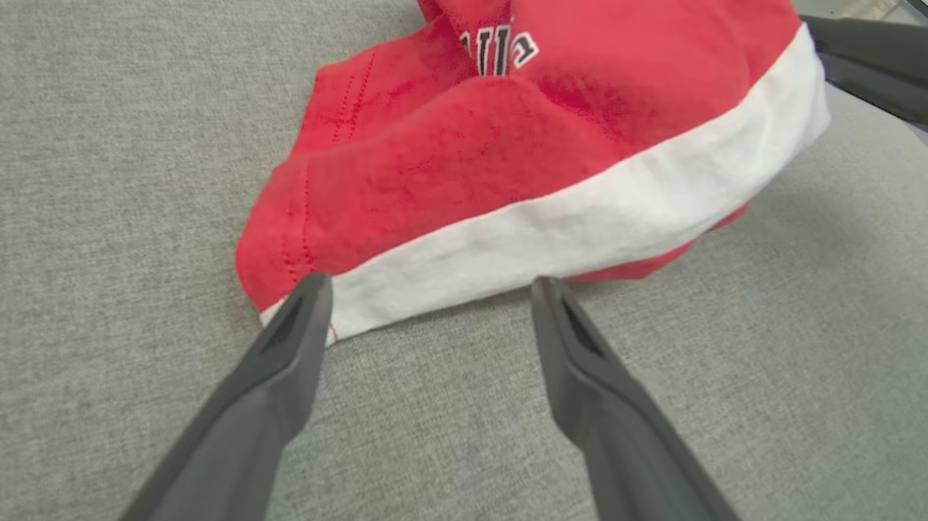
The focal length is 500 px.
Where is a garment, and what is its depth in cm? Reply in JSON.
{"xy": [528, 116], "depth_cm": 12.2}
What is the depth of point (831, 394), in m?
0.203
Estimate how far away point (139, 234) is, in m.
0.137
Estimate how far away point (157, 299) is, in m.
0.129
